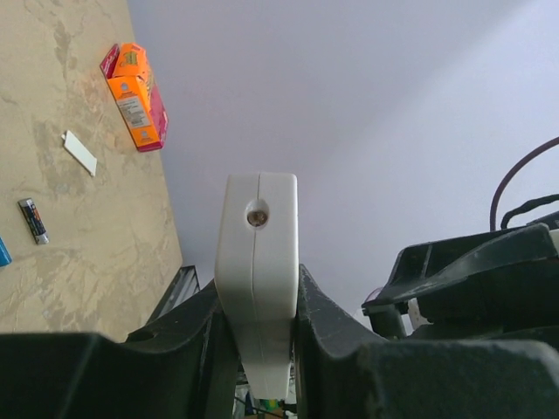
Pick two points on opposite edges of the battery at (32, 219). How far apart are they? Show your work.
True size ≈ 4.2 cm
Edge pixels: (24, 199), (43, 243)
Size in the image = √((43 − 24)² + (243 − 199)²) = 48 px
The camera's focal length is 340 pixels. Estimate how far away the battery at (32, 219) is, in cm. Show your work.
Depth = focal length × true size / size in the image = 340 × 4.2 / 48 = 29.8 cm
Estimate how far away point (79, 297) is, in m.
0.354
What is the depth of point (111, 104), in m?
0.504
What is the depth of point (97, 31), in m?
0.494
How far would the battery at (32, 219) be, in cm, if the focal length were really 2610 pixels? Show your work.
Depth = focal length × true size / size in the image = 2610 × 4.2 / 48 = 228.4 cm
